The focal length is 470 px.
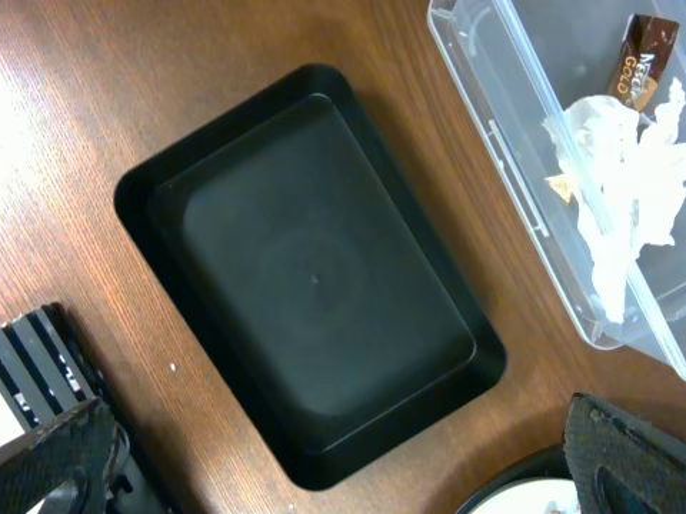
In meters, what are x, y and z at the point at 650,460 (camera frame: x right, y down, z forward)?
(0.047, 0.031, 0.069)

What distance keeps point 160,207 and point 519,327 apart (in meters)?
0.304

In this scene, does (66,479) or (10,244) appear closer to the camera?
(66,479)

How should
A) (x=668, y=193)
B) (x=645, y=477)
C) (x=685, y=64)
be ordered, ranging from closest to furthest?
(x=645, y=477) < (x=668, y=193) < (x=685, y=64)

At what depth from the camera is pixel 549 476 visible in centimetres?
37.1

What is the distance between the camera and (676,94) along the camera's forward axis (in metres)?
0.354

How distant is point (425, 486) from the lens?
1.265 feet

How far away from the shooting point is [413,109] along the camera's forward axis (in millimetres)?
369

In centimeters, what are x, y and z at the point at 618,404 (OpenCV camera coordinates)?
(23.6, 12.7, 39.2)

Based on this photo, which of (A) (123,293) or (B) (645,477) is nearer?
(B) (645,477)

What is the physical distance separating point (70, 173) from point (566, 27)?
407 mm

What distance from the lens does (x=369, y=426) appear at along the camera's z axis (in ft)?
1.240

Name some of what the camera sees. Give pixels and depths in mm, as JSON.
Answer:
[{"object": "shallow black tray", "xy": [313, 271], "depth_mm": 369}]

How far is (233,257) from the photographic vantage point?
14.37 inches

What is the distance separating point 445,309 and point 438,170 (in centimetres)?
11.2

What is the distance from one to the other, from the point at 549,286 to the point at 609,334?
0.214ft

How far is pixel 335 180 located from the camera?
366 mm

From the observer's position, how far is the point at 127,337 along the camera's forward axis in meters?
0.365
